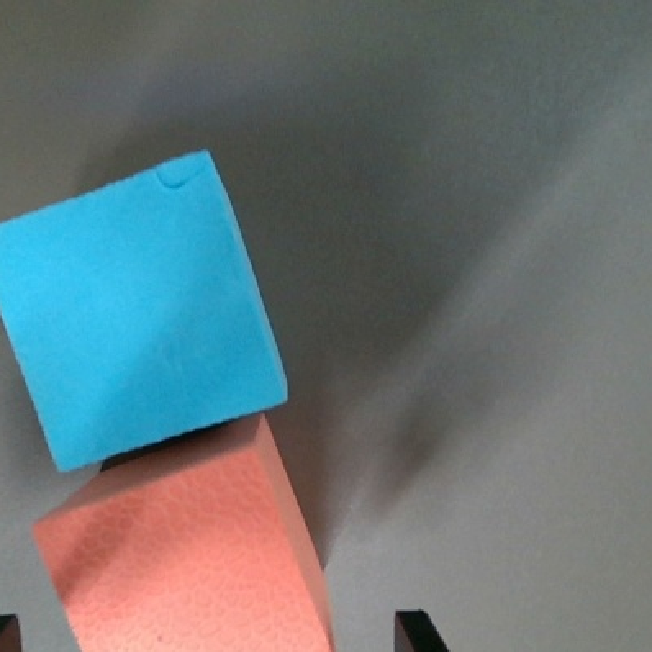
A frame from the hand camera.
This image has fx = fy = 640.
Does the light-blue cube measure less than 3.3cm from side to side? no
Estimate the distance that separates the orange block seen at column 179, row 557 and the light-blue cube seen at column 125, row 290. In centimetres, please. No need to be exact. Digits only. 6
Find the depth of the orange block. In centimetres, please. No need to be exact. Digits only. 15
